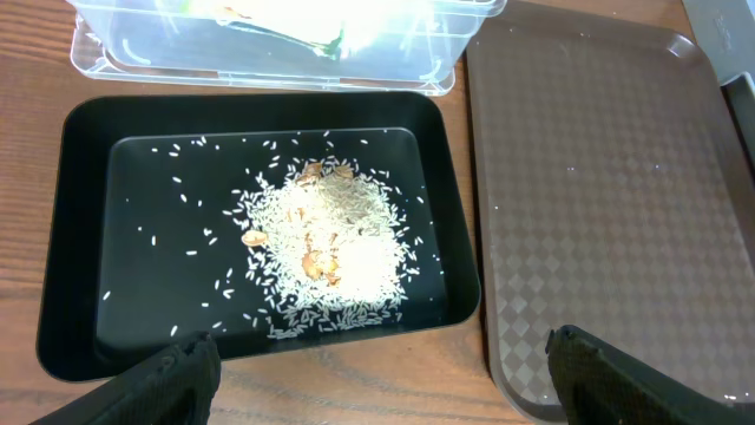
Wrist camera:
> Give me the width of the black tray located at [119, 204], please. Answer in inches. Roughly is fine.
Something like 8 in.
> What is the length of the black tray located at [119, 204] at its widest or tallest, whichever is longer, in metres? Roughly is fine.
Probably 0.27 m.
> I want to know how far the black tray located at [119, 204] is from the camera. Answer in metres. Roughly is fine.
Looks like 0.28 m.
